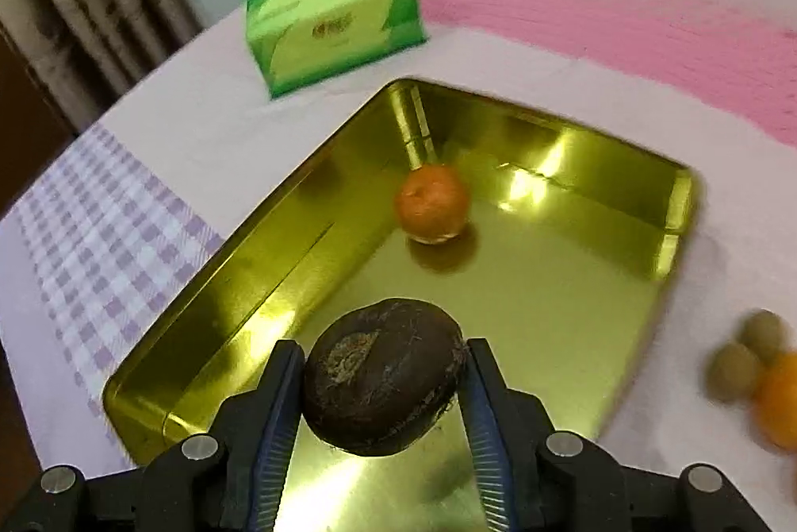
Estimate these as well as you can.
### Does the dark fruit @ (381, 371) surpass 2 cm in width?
Yes.

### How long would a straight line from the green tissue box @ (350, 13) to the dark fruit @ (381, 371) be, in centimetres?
30.2 cm.

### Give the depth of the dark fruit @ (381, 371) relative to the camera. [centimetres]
9.8 cm.

